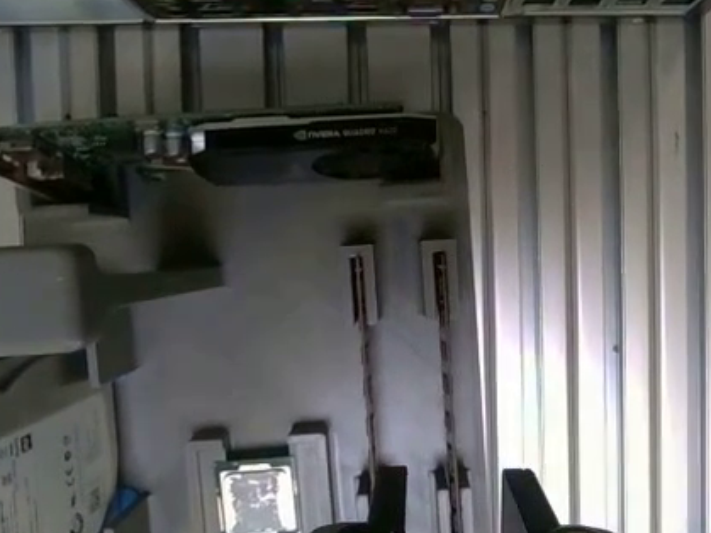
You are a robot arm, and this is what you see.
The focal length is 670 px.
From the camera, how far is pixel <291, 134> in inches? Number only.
9.4

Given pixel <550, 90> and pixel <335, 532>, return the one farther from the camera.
pixel <550, 90>

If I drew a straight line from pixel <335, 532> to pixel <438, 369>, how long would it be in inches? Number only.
7.7

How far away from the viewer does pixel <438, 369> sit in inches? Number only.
12.2

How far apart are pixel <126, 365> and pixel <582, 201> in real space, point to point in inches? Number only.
8.8

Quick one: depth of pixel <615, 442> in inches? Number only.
12.3

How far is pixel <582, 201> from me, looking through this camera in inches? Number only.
12.1

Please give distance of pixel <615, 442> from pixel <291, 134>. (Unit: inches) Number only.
8.3

